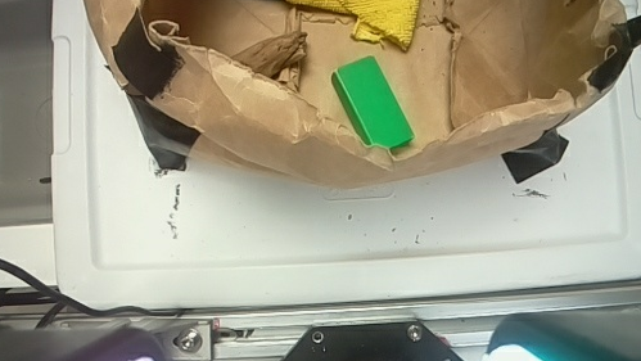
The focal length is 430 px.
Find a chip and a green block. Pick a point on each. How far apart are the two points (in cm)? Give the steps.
Chip: pixel (272, 54), depth ≈ 26.1 cm
Green block: pixel (371, 103), depth ≈ 26.9 cm
Difference in the image plane ≈ 6.8 cm
Depth difference = 26.9 - 26.1 = 0.8 cm
Distance = √(difference in the image plane² + depth difference²) = √(6.8² + 0.8²) = 6.8 cm
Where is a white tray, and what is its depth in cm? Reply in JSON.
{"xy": [347, 237], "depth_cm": 27.8}
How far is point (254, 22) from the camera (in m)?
0.285
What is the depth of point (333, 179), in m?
0.183
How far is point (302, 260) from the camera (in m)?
0.277
